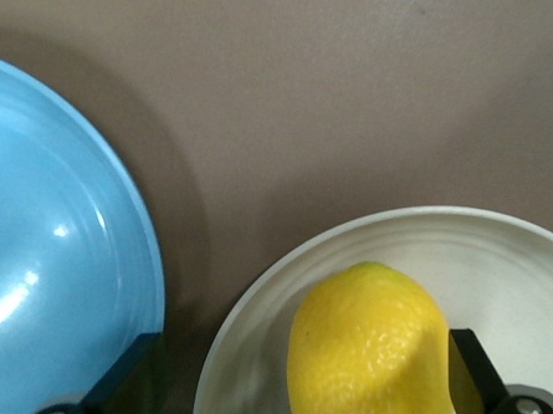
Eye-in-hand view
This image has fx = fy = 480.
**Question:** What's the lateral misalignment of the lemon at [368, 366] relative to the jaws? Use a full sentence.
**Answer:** Taken left-right from the claw, the lemon at [368, 366] is located 2.0 cm to the right.

